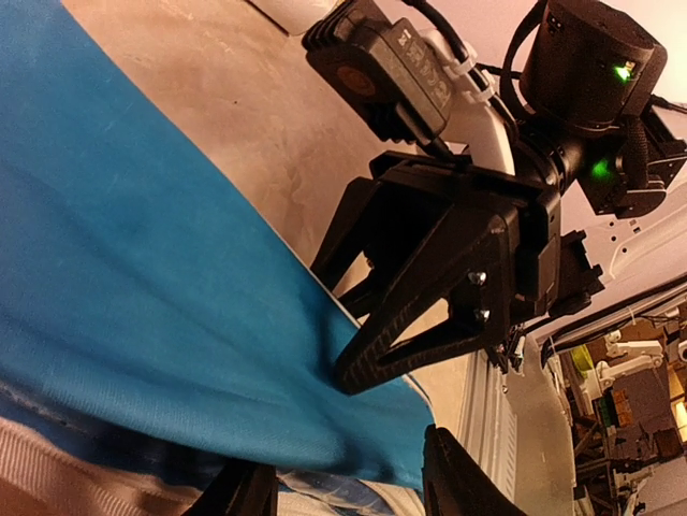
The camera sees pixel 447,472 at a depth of 7.1 centimetres.
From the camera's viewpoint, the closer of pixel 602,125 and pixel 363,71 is pixel 363,71.
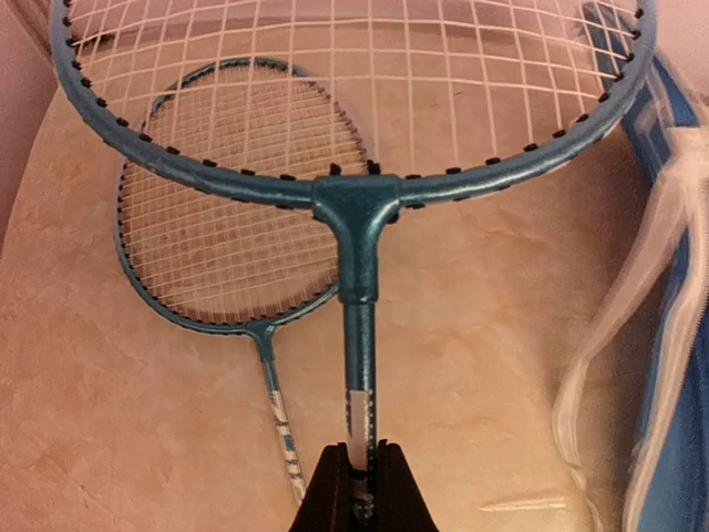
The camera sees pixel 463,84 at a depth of 29.8 centimetres.
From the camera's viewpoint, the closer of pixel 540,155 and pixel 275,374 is pixel 540,155.
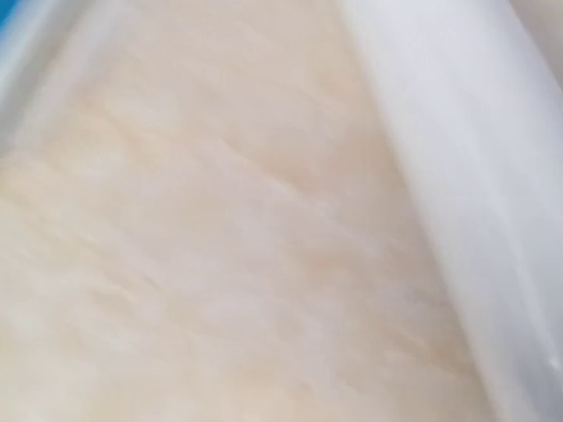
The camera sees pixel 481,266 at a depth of 24.2 centimetres.
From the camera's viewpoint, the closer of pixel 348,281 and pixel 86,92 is pixel 348,281.
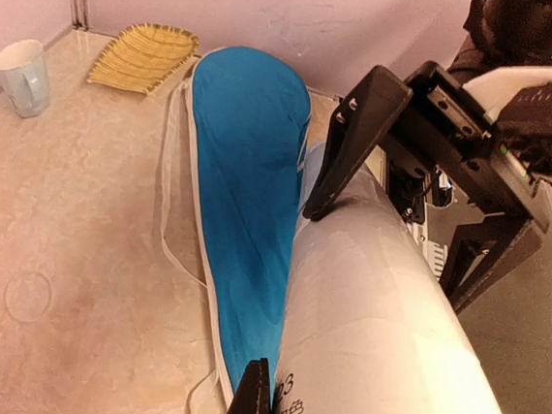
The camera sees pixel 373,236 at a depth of 12.0 centimetres.
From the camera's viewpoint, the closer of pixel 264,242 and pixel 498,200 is pixel 498,200.
